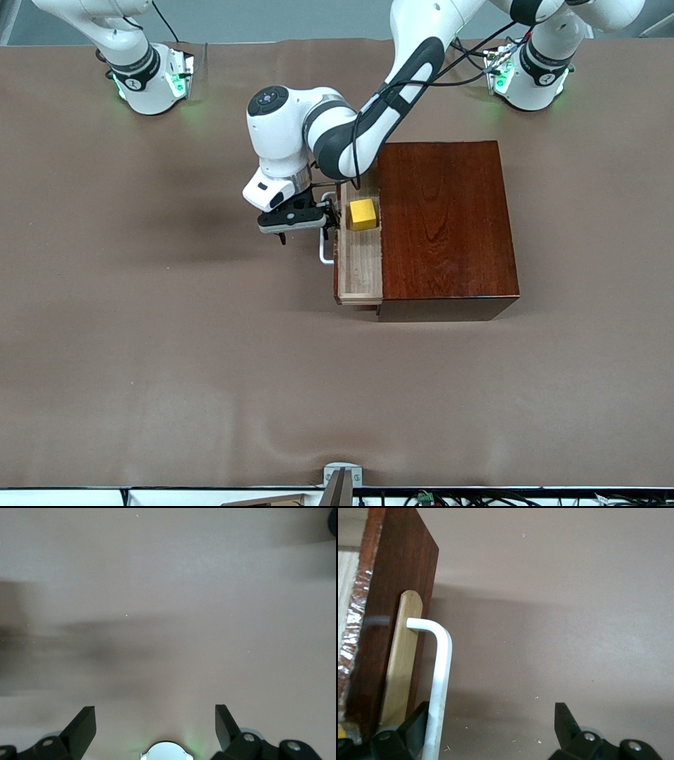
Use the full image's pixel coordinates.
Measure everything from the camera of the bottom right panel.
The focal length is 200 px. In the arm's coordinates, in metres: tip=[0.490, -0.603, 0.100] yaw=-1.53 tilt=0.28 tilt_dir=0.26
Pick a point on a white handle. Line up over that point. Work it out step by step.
White handle: pixel (440, 676)
Where the gripper would land: (505, 697)
Gap right in the image ≈ -0.033 m
Gap up in the image ≈ 0.030 m
Image right, in the arm's axes = (cos(yaw), sin(yaw)) = (cos(-1.53), sin(-1.53)) = (0.041, -0.999)
Image up, in the arm's axes = (-sin(yaw), cos(yaw)) = (0.999, 0.041)
Move = gap right × image right + gap up × image up = -0.033 × (0.041, -0.999) + 0.030 × (0.999, 0.041) = (0.029, 0.034) m
New position = tip + move = (0.490, -0.603) + (0.029, 0.034) = (0.519, -0.569) m
Length of the move = √(0.029² + 0.034²) = 0.045 m
Lined up before the move (within 0.02 m)? 0.045 ≥ 0.02, so no
